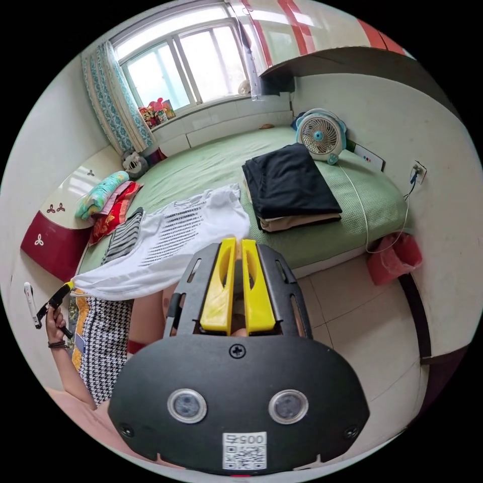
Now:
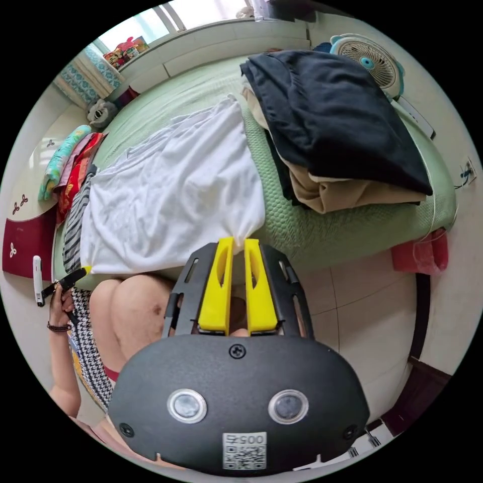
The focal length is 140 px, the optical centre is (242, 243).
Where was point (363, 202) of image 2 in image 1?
[289, 225]
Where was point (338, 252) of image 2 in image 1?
[289, 253]
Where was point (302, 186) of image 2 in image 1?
[263, 224]
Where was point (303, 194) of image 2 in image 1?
[264, 226]
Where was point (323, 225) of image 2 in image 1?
[278, 240]
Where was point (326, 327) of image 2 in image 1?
[319, 341]
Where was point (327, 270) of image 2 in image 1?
[312, 293]
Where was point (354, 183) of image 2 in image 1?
[281, 219]
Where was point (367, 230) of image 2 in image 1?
[303, 240]
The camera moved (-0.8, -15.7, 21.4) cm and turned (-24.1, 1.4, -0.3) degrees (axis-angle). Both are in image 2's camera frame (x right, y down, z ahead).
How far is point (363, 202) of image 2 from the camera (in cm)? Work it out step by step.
Match in image 1: (289, 225)
Lens distortion: too large to triangulate
Depth by eye ≈ 11.6 cm
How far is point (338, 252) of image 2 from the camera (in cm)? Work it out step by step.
Match in image 1: (289, 253)
Lens distortion: too large to triangulate
Depth by eye ≈ 18.1 cm
